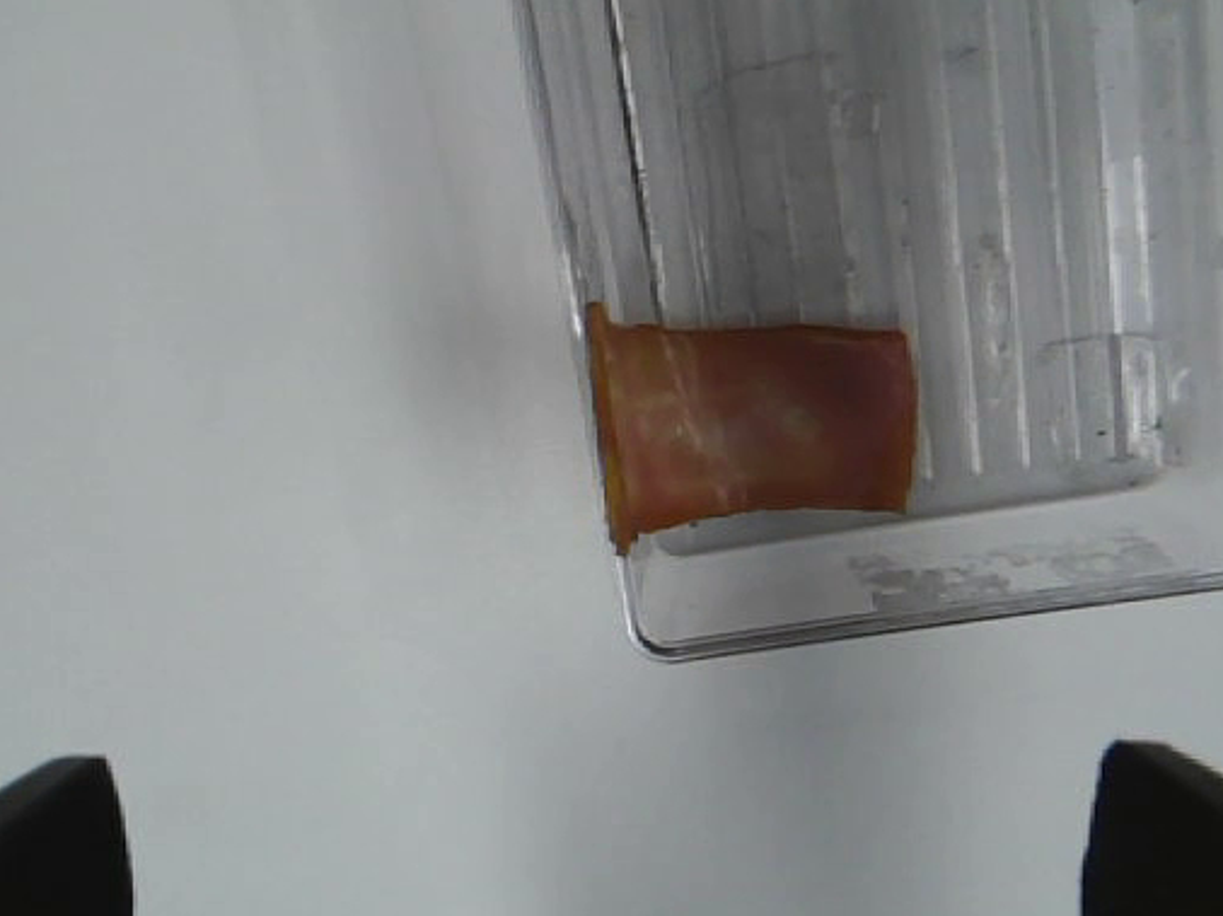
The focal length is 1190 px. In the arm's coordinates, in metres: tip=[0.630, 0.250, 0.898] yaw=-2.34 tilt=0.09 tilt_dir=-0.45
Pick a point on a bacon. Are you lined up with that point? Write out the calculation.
Bacon: pixel (769, 416)
Going straight down, the gripper lands at: (613, 511)
Offset right in the picture ~ 0.035 m
Offset up in the picture ~ 0.013 m
Picture right, in the arm's axes = (cos(yaw), sin(yaw)) = (cos(-2.34), sin(-2.34)) = (-0.696, -0.718)
Picture up, in the arm's axes = (-sin(yaw), cos(yaw)) = (0.718, -0.696)
Move = offset right * picture right + offset up * picture up = 0.035 * (-0.696, -0.718) + 0.013 * (0.718, -0.696) = (-0.015, -0.034) m
New position = tip + move = (0.630, 0.250) + (-0.015, -0.034) = (0.615, 0.216) m
Distance to move = sqrt((-0.015)**2 + (-0.034)**2) = 0.037 m
Lined up (within 0.02 m)? 0.037 >= 0.02, so no
